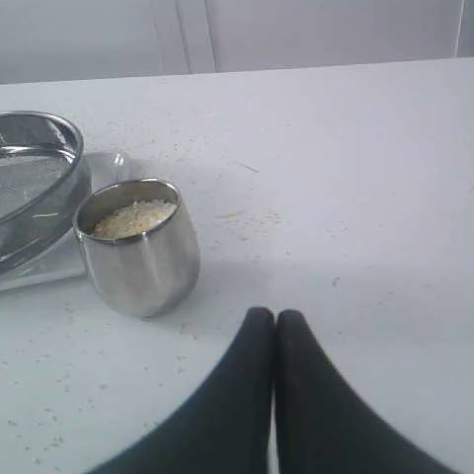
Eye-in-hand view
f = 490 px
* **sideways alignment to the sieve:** left by 251 mm
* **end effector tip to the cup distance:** 194 mm
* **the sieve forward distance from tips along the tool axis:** 366 mm
